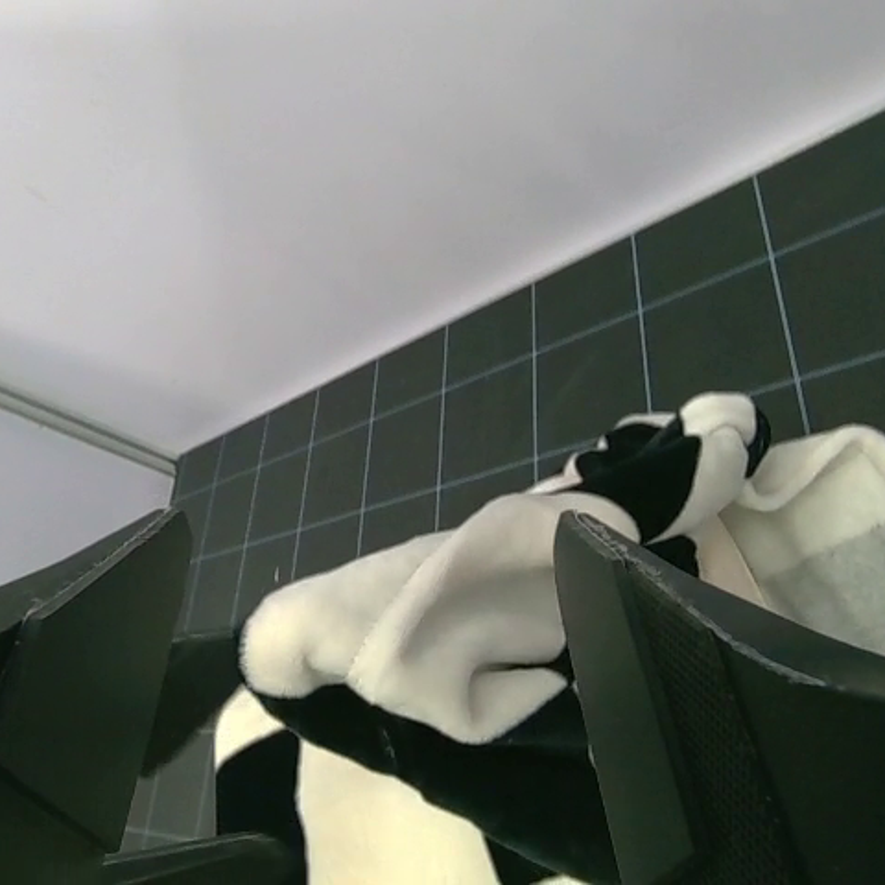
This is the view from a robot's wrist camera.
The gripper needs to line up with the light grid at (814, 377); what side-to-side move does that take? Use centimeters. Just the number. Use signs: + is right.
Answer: +29.1
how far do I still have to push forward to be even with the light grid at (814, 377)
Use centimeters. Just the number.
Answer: 25.9
